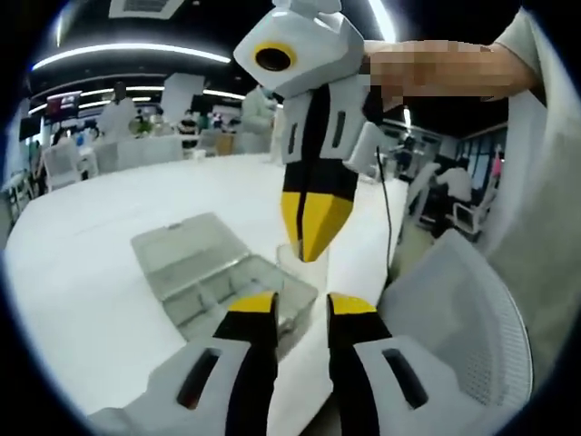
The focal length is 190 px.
- depth reading for the spot at (178, 153): 1010mm
- the spot at (413, 279) z distance from camera: 257mm
- the spot at (418, 216) depth estimate: 2629mm
- the spot at (342, 241) vs the spot at (315, 326) farther: The spot at (342, 241)
